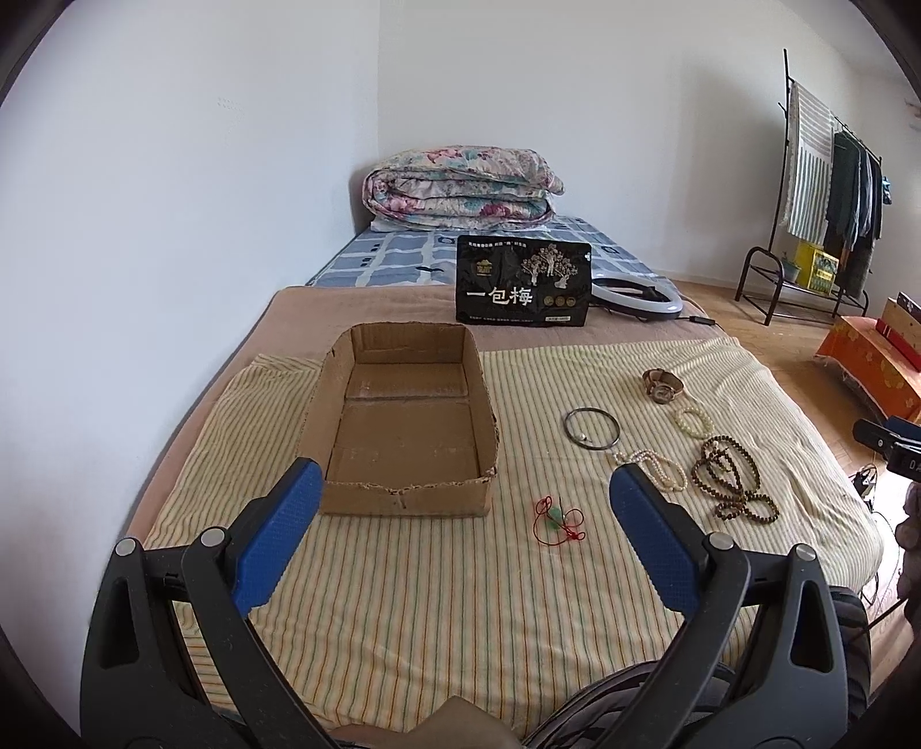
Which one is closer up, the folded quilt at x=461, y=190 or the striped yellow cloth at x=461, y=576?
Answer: The striped yellow cloth is nearer the lens.
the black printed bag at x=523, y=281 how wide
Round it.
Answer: Something like 15 centimetres.
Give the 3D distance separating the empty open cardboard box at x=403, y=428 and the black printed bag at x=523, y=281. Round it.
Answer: I'd say 34 centimetres.
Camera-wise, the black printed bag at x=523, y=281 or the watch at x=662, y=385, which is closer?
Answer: The watch is closer.
